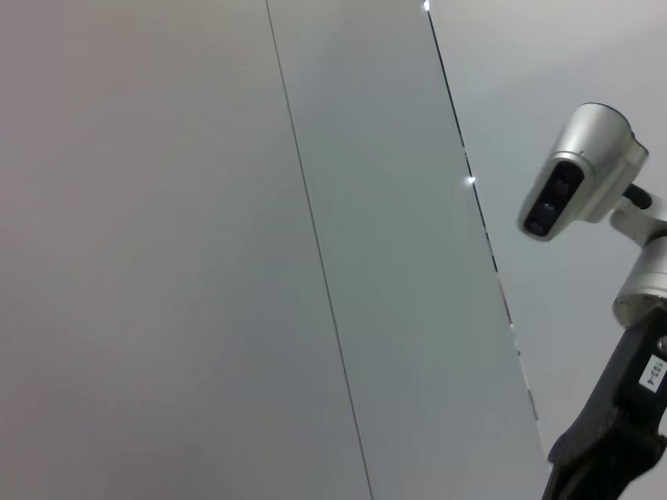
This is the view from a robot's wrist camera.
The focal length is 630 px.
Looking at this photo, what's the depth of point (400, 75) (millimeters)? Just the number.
950
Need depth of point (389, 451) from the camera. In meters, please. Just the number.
0.676
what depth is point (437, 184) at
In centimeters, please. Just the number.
93.6
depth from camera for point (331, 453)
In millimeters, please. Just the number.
611
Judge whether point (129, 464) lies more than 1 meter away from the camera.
No.
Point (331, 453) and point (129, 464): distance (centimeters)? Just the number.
21.7
